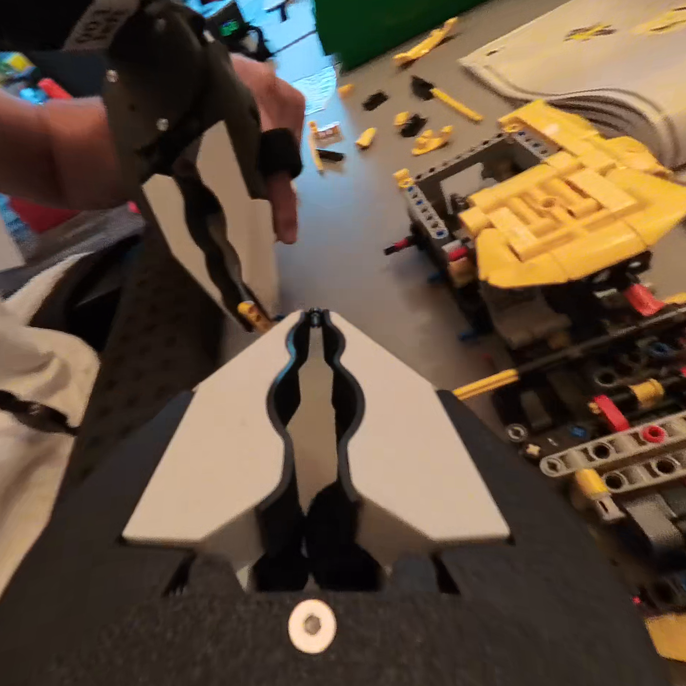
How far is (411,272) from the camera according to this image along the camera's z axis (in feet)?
0.841

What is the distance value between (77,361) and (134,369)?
0.119 metres

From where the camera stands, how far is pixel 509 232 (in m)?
0.156

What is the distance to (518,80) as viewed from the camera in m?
0.335

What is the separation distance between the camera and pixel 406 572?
58 millimetres

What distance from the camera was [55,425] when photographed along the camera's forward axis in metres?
0.241

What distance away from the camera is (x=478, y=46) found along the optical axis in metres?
0.407

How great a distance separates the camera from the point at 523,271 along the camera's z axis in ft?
0.471

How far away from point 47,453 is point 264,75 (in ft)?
0.935

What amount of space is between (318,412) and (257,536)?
0.148 m

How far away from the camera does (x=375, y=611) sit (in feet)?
0.164

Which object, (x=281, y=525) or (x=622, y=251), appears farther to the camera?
(x=622, y=251)

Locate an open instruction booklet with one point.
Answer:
(661,41)

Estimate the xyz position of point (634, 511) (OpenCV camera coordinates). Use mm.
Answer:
(88, 52, 124)

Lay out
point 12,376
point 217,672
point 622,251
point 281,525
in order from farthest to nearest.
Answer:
point 12,376 → point 622,251 → point 281,525 → point 217,672

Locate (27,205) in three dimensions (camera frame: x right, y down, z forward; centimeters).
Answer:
(-226.8, -97.5, 269.9)

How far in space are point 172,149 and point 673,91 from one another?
0.861ft

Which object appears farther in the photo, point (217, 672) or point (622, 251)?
point (622, 251)
